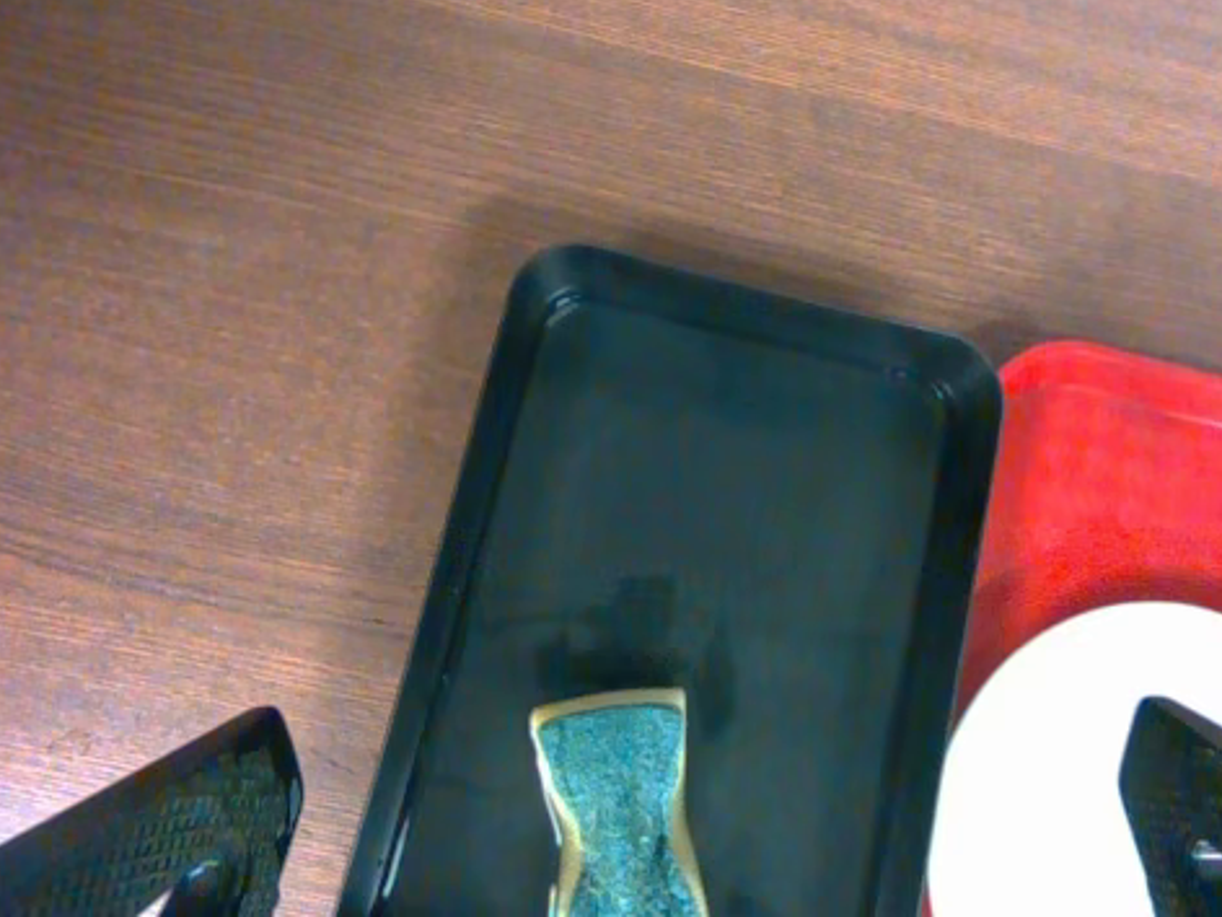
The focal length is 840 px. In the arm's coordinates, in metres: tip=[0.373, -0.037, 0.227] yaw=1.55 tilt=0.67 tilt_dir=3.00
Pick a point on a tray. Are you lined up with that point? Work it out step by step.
Tray: at (710, 532)
Spot straight below the gripper: (660, 663)
Offset right in the image: about 0.019 m
Offset up in the image: about 0.050 m
Image right, in the arm's axes = (cos(yaw), sin(yaw)) = (cos(1.55), sin(1.55)) = (0.021, 1.000)
Image up, in the arm's axes = (-sin(yaw), cos(yaw)) = (-1.000, 0.021)
Move = offset right * image right + offset up * image up = 0.019 * (0.021, 1.000) + 0.050 * (-1.000, 0.021) = (-0.050, 0.020) m
New position = tip + move = (0.373, -0.037) + (-0.050, 0.020) = (0.323, -0.017) m
Distance to move = sqrt((-0.050)^2 + 0.020^2) = 0.054 m
Lined up (within 0.02 m)? 0.054 >= 0.02, so no
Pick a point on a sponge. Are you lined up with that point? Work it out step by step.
Sponge: at (607, 736)
Spot straight below the gripper: (660, 663)
Offset right in the image: about -0.018 m
Offset up in the image: about -0.024 m
Image right, in the arm's axes = (cos(yaw), sin(yaw)) = (cos(1.55), sin(1.55)) = (0.021, 1.000)
Image up, in the arm's axes = (-sin(yaw), cos(yaw)) = (-1.000, 0.021)
Move = offset right * image right + offset up * image up = -0.018 * (0.021, 1.000) + (-0.024) * (-1.000, 0.021) = (0.024, -0.019) m
New position = tip + move = (0.373, -0.037) + (0.024, -0.019) = (0.397, -0.056) m
Distance to move = sqrt(0.024^2 + (-0.019)^2) = 0.031 m
Lined up (within 0.02 m)? 0.031 >= 0.02, so no
